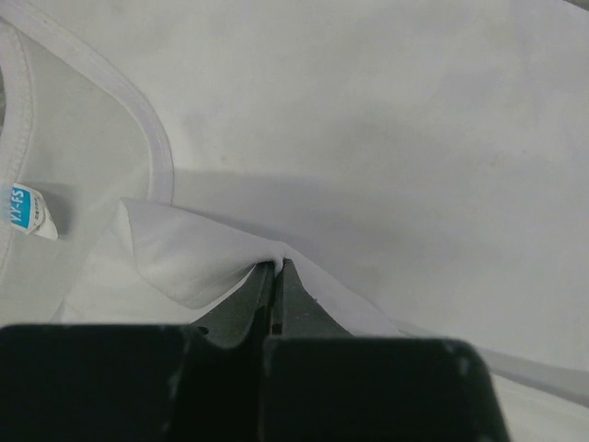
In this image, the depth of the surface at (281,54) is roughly 0.212m.
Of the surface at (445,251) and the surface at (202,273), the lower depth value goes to the surface at (202,273).
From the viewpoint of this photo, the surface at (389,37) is 0.225m away.
